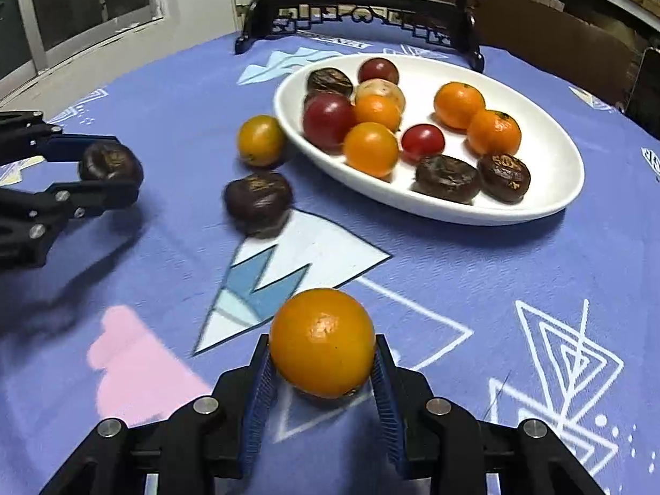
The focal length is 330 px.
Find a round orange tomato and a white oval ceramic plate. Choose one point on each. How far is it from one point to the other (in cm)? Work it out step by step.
Round orange tomato: pixel (322, 341), depth ≈ 10.0 cm
White oval ceramic plate: pixel (557, 163), depth ≈ 21.3 cm
Gap in the image plane ≈ 22.0 cm
Depth gap = 21.3 − 10.0 = 11.3 cm
Straight-line distance = √(gap in the image plane² + depth gap²) = √(22.0² + 11.3²) = 24.7 cm
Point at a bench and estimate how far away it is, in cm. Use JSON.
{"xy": [589, 282], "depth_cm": 16.3}
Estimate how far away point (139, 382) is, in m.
0.129
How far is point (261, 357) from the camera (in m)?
0.104
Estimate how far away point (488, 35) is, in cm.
85.1
